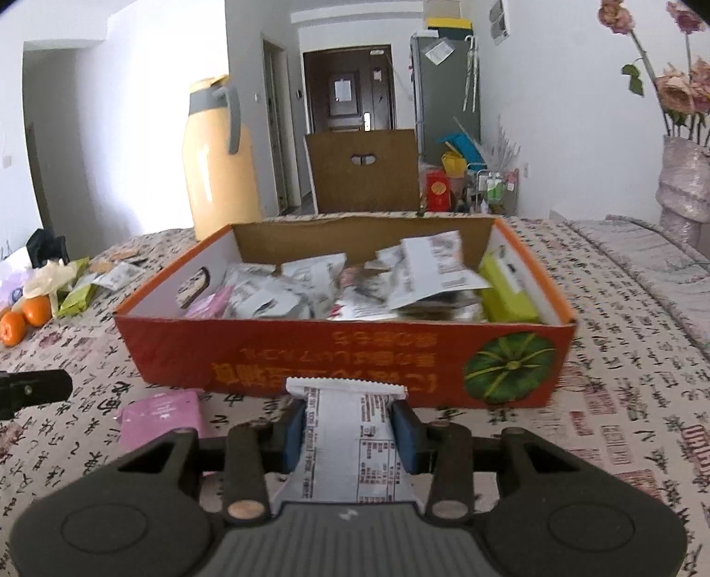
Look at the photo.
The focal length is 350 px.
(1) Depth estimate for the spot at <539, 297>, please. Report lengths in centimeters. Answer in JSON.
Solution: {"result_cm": 22.6}
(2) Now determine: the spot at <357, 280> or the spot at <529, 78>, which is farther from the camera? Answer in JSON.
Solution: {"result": "spot at <529, 78>"}
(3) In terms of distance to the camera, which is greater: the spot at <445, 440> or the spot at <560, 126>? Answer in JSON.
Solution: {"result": "spot at <560, 126>"}
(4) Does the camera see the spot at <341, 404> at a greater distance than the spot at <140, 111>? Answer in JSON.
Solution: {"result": false}
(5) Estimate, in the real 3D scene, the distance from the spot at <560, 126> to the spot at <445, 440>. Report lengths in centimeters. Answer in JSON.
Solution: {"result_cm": 157.3}
